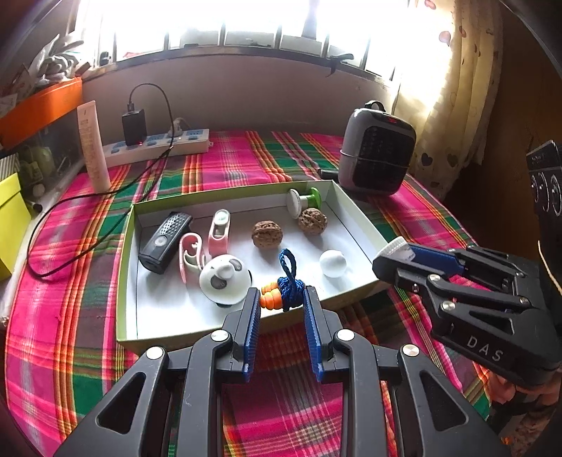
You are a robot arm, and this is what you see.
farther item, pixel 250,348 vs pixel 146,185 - pixel 146,185
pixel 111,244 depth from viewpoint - 18.8 cm
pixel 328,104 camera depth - 52.3 cm
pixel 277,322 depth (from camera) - 14.5 cm
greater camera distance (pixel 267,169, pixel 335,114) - pixel 335,114
